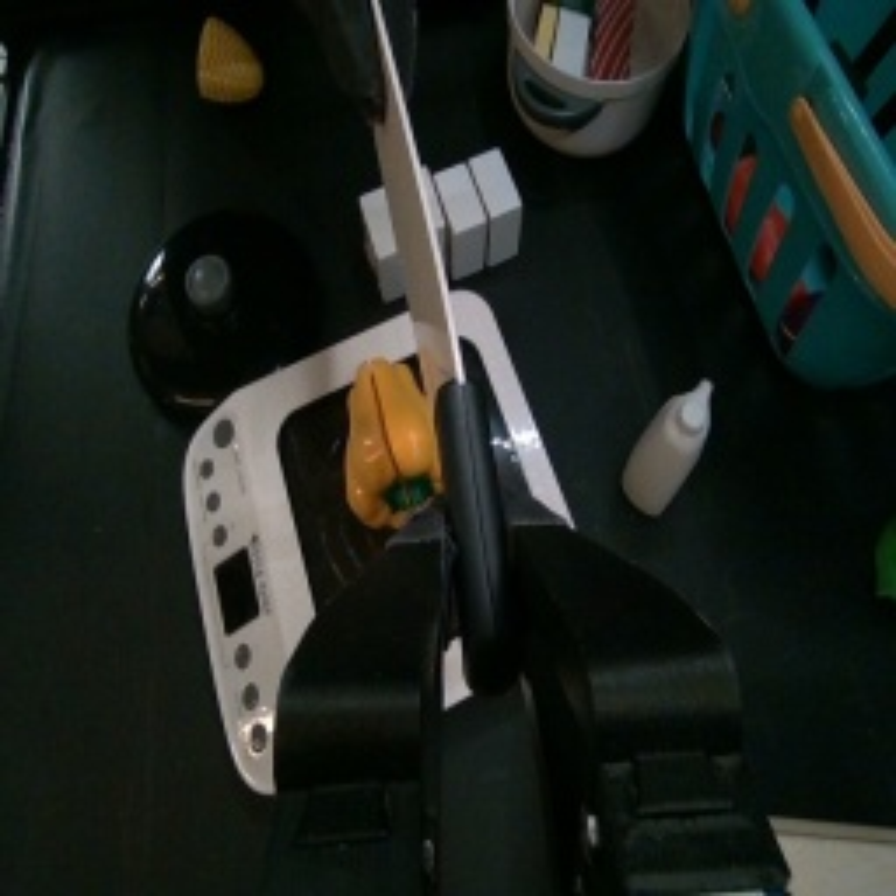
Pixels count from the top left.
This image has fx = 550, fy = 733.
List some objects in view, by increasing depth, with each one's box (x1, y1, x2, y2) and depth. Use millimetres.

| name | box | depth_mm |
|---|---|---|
| yellow bell pepper | [346, 357, 441, 528] | 238 |
| teal plastic basket | [686, 0, 896, 388] | 241 |
| green object | [385, 476, 434, 511] | 246 |
| white squeeze bottle | [623, 378, 714, 514] | 258 |
| black pot lid | [130, 210, 318, 416] | 319 |
| white rectangular block | [360, 168, 448, 301] | 321 |
| white rectangular block | [434, 164, 486, 280] | 326 |
| white rectangular block | [469, 150, 522, 266] | 332 |
| white bucket | [508, 0, 690, 158] | 344 |
| white rectangular block | [553, 7, 592, 77] | 353 |
| red striped object | [588, 0, 637, 80] | 356 |

